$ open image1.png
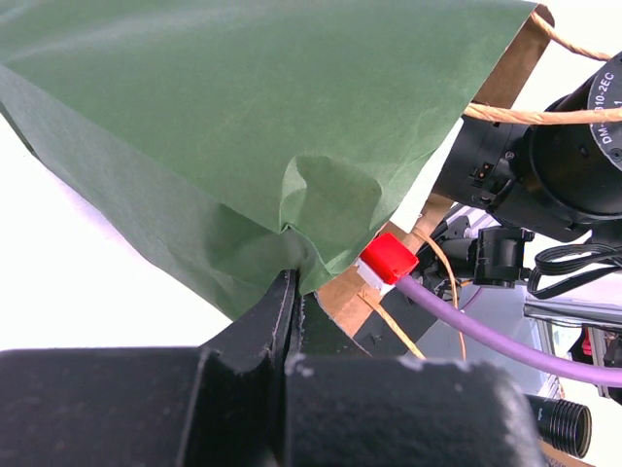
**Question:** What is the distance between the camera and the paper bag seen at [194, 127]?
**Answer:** Estimated at 131 millimetres.

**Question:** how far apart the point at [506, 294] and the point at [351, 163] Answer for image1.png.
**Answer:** It's about 758 millimetres.

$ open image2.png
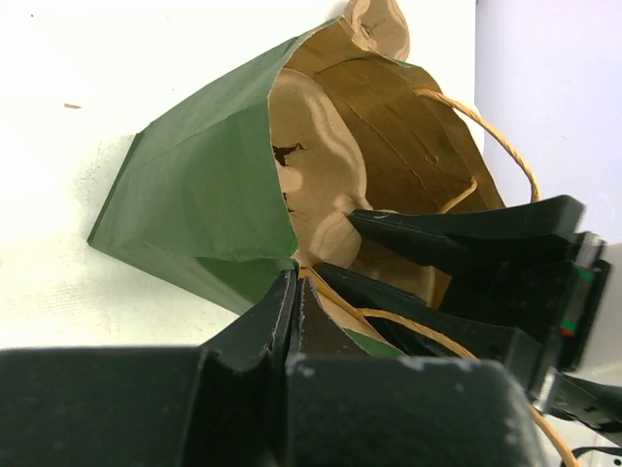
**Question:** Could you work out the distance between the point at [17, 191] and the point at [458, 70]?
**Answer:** It comes to 727 millimetres.

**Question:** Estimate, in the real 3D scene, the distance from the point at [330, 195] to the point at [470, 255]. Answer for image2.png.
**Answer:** 91 millimetres or so.

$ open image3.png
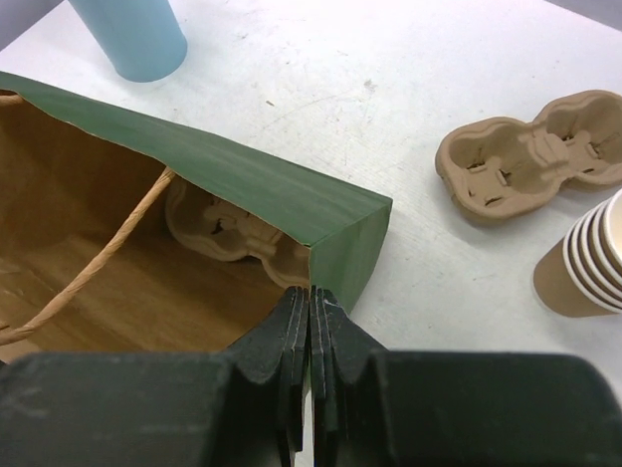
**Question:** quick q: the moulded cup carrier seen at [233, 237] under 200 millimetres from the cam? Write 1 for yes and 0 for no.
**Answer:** 0

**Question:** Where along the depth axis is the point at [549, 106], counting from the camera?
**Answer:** It's about 402 millimetres away.

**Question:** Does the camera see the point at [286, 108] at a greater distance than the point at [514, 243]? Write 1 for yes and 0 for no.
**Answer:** 1

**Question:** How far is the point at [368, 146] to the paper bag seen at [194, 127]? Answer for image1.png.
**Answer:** Around 60 millimetres, point to point.

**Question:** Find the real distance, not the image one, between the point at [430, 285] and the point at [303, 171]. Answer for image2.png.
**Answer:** Best guess: 109 millimetres.

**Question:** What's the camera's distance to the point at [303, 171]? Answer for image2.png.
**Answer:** About 244 millimetres.

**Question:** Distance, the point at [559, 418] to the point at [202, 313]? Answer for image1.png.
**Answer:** The distance is about 639 millimetres.

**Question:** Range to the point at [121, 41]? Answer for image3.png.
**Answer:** I'd estimate 462 millimetres.

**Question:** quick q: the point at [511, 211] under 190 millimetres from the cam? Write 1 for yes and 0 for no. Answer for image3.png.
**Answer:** 0

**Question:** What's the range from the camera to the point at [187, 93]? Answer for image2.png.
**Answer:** It's about 378 millimetres away.

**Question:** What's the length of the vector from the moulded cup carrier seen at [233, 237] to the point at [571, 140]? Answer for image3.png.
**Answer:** I'd say 382 millimetres.

